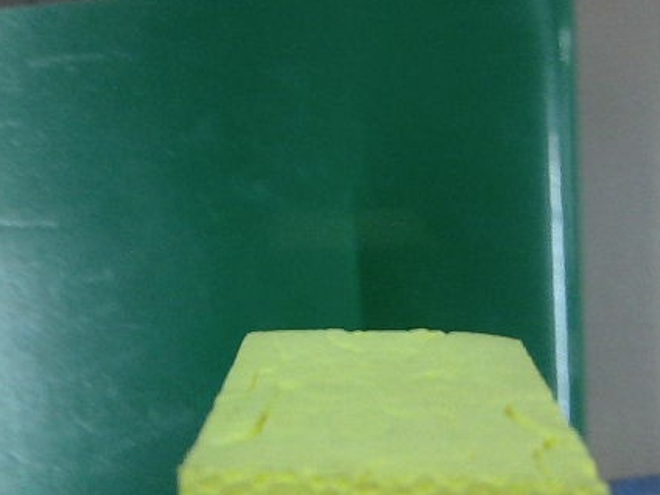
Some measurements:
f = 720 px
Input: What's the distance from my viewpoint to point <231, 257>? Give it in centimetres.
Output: 19.7 centimetres
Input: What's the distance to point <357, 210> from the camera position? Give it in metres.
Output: 0.195 metres
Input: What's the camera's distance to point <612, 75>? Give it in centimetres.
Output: 25.4 centimetres
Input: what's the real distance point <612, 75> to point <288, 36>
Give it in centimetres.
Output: 13.2 centimetres
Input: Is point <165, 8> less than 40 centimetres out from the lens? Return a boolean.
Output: true
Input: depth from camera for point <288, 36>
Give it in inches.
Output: 7.2 inches
